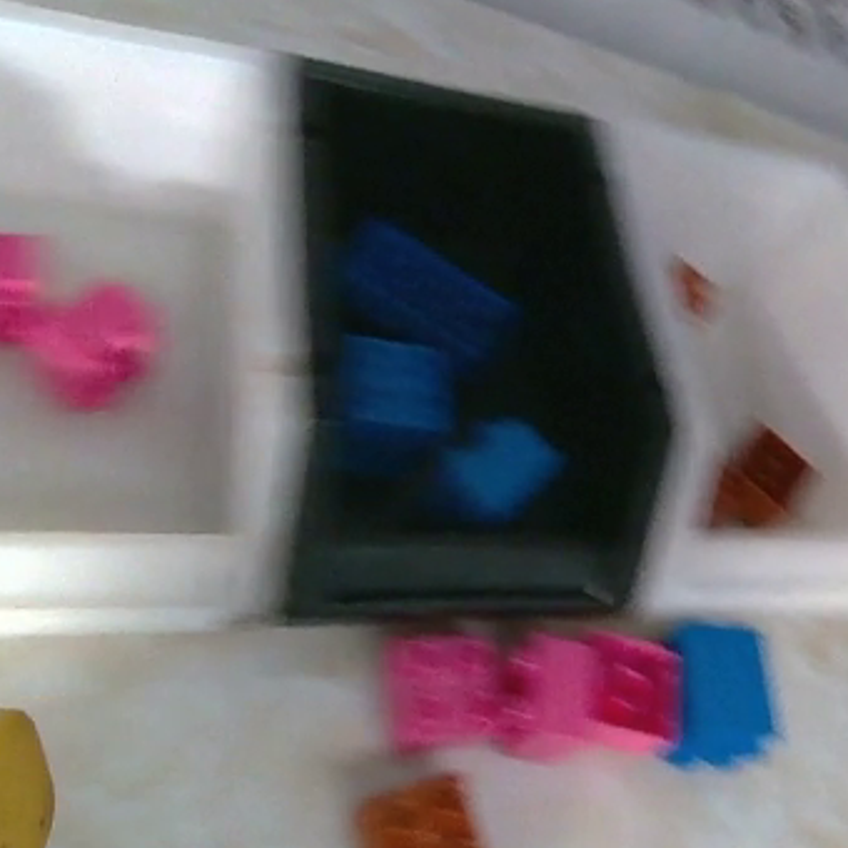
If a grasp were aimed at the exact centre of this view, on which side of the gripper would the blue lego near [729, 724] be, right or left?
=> Right.
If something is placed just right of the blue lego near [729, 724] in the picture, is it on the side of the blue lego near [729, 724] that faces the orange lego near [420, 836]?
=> No.
